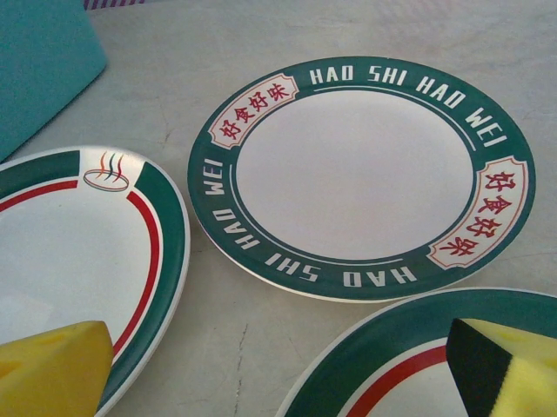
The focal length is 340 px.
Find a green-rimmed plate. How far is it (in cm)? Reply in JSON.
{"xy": [352, 178], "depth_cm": 19.3}
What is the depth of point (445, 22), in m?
0.291
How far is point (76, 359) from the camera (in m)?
0.079
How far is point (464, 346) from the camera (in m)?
0.086
